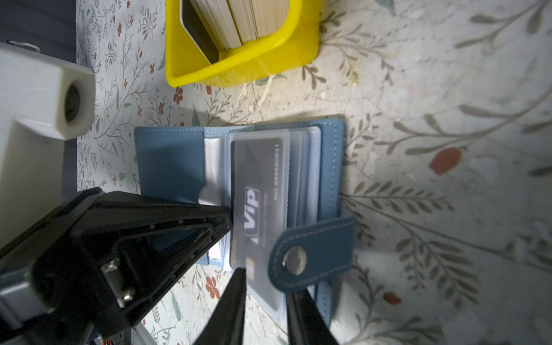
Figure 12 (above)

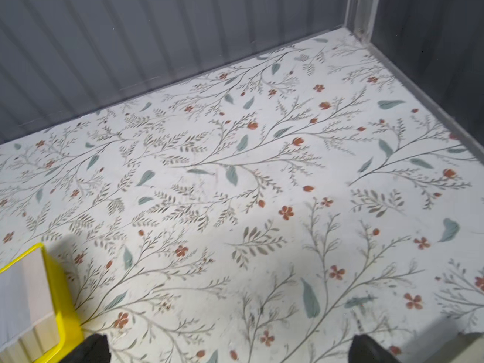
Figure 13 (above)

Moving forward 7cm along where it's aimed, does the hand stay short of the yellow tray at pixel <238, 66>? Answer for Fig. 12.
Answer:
No.
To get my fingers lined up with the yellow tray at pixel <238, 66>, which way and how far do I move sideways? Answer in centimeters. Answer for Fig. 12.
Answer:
1.5 left
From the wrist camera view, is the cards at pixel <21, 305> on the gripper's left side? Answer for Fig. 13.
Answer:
Yes.
